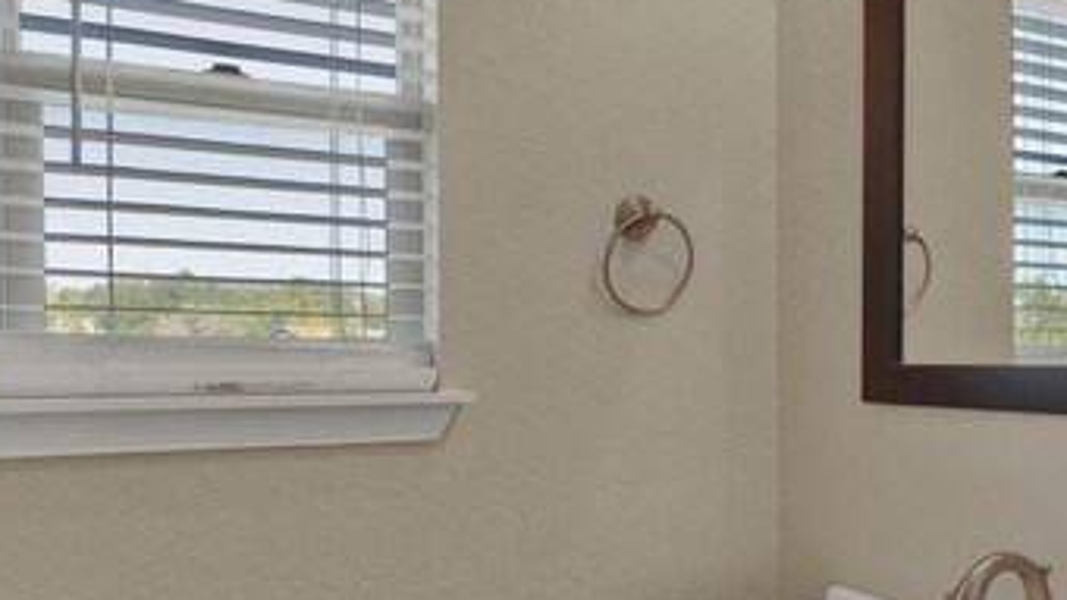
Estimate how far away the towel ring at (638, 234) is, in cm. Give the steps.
Opposite edges: (644, 195), (644, 318)
Actual size ≈ 19.7 cm
Apparent size = 318 - 195 = 123 px
Focal length ≈ 850 px
Depth = focal length × actual size / apparent size = 850 × 19.7 / 123 = 136.1 cm
